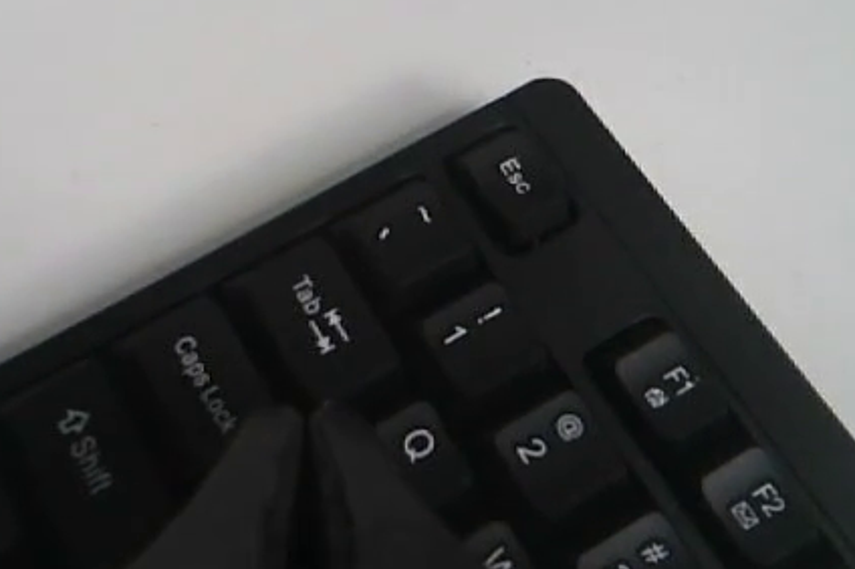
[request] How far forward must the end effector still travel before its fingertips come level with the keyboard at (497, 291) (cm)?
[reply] 3.4cm
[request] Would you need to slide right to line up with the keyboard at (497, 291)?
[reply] yep
